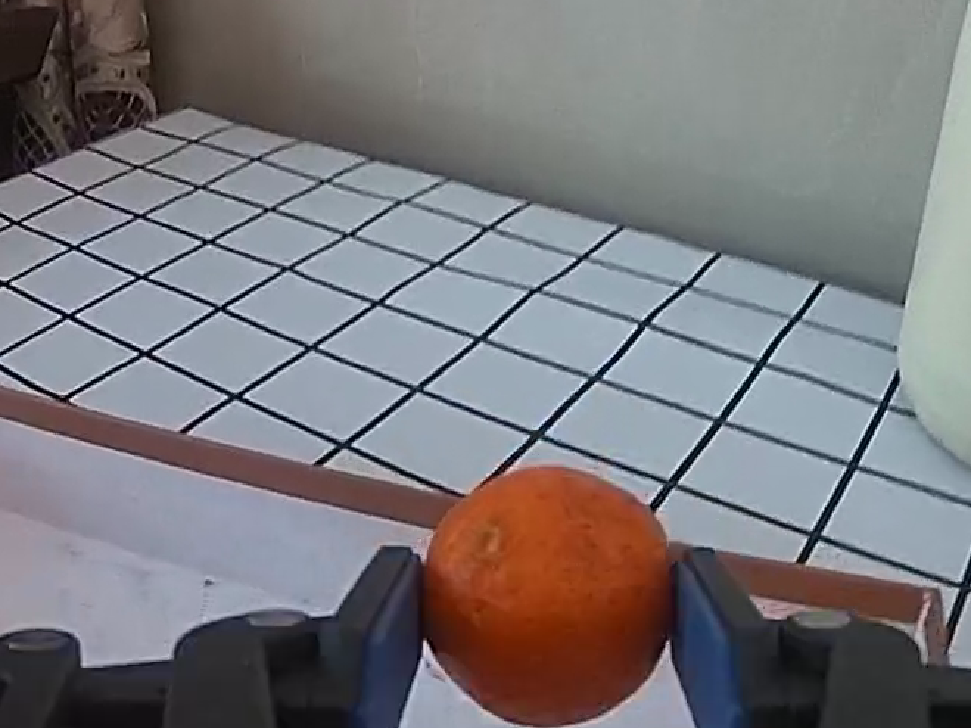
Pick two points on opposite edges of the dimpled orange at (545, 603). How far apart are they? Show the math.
Physical size ≈ 3.5 cm
Edge pixels: (537, 727), (555, 466)
Apparent size = sqrt((555 - 537)^2 + (727 - 466)^2) = 262 px
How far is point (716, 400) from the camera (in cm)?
38.0
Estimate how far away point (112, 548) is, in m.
0.288
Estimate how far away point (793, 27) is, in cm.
46.3
